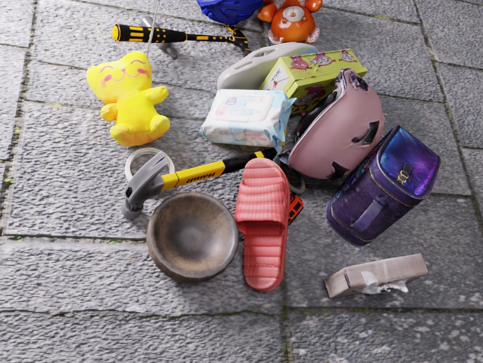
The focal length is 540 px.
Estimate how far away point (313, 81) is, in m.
1.158
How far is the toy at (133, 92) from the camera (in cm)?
106.0
